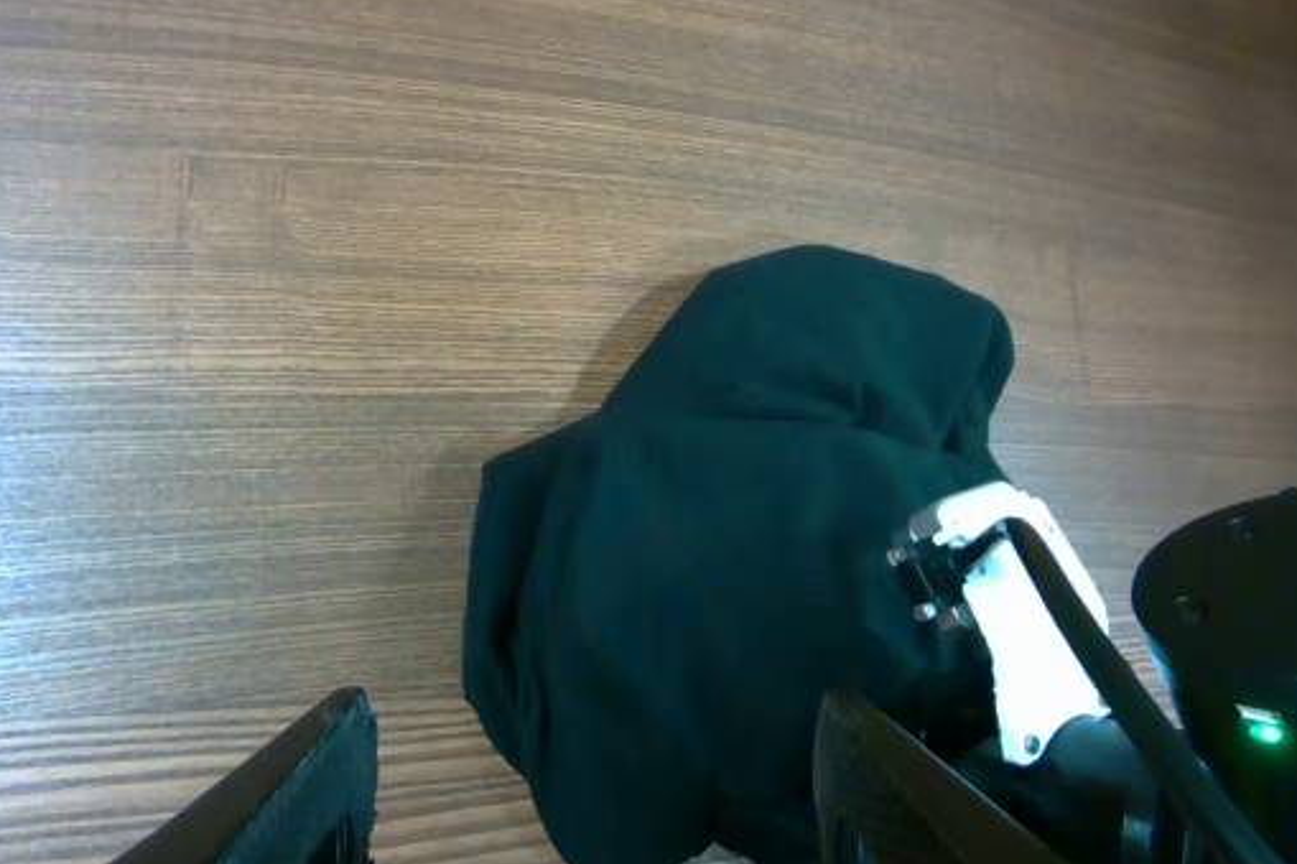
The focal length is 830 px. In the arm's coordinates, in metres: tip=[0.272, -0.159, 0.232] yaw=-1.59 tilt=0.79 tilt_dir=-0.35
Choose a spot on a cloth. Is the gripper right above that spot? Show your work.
Cloth: at (684, 600)
Going straight down, the gripper lands at: (397, 682)
Gap right in the image ≈ 0.098 m
Gap up in the image ≈ 0.032 m
Image right, in the arm's axes = (cos(yaw), sin(yaw)) = (cos(-1.59), sin(-1.59)) = (-0.019, -1.000)
Image up, in the arm's axes = (-sin(yaw), cos(yaw)) = (1.000, -0.019)
Move = gap right × image right + gap up × image up = 0.098 × (-0.019, -1.000) + 0.032 × (1.000, -0.019) = (0.030, -0.099) m
New position = tip + move = (0.272, -0.159) + (0.030, -0.099) = (0.302, -0.258) m
Distance to move = √(0.030² + (-0.099)²) = 0.103 m
Lined up (within 0.02 m)? 0.103 ≥ 0.02, so no
